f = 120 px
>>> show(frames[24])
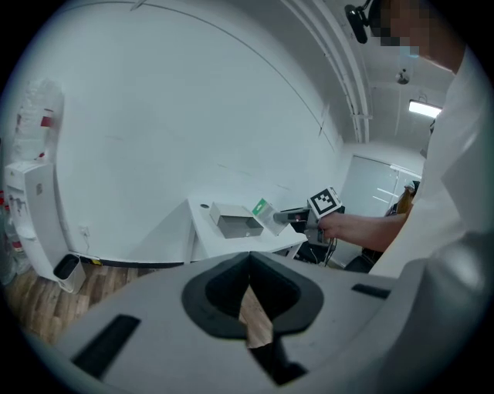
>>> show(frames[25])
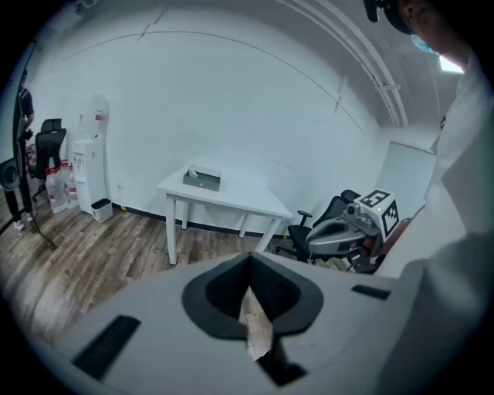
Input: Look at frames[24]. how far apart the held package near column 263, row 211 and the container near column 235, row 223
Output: 35.3 centimetres
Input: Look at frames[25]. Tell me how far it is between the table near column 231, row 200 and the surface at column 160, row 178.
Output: 90.8 centimetres
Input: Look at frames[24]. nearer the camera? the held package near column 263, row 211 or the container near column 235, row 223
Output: the held package
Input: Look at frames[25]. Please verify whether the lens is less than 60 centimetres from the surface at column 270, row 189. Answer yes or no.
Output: no
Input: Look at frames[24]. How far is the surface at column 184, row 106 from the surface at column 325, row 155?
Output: 202.7 centimetres
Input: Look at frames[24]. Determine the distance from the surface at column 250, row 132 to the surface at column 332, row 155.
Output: 187.6 centimetres
